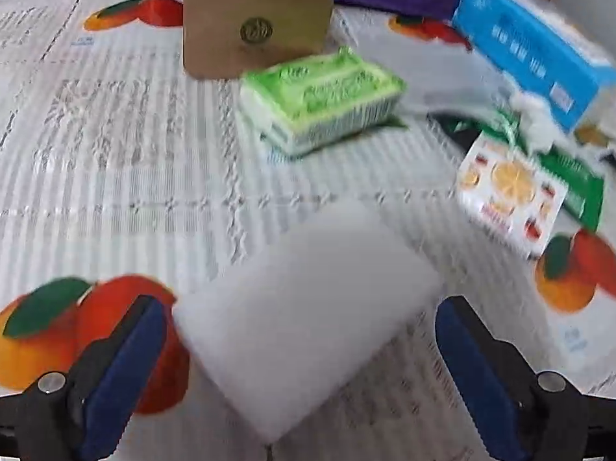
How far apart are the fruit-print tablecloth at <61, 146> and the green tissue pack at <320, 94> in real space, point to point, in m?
Best guess: 0.129 m.

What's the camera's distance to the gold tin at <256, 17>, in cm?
Around 19.7 cm.

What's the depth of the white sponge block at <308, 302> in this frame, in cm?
It's roughly 11.7 cm from the lens.

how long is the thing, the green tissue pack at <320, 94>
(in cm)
It comes to about 8.2 cm.

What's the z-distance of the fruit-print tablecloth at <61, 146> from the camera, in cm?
It's 17.0 cm away.

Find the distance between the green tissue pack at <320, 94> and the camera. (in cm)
18.0 cm from the camera.

